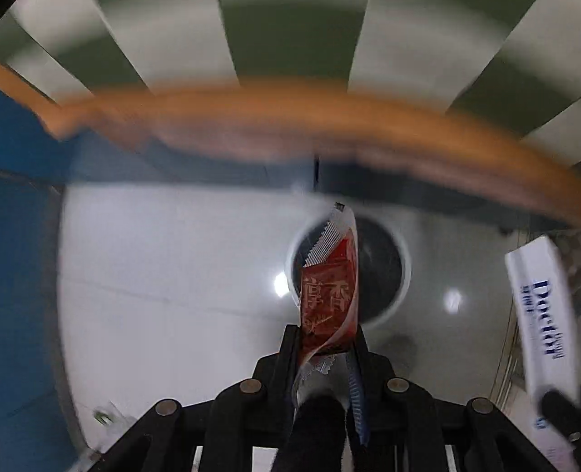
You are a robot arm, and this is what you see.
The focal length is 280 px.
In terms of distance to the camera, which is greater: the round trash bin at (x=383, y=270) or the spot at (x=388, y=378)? The round trash bin at (x=383, y=270)
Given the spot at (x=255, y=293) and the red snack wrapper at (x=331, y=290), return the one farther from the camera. The spot at (x=255, y=293)
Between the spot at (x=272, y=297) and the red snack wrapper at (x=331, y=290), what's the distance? 0.715 metres
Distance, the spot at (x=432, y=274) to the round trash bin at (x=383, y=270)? 0.267 metres
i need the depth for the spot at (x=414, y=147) 0.202 metres
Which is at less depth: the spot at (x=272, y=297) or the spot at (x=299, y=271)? The spot at (x=299, y=271)
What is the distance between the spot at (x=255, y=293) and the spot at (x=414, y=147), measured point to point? 0.690 metres
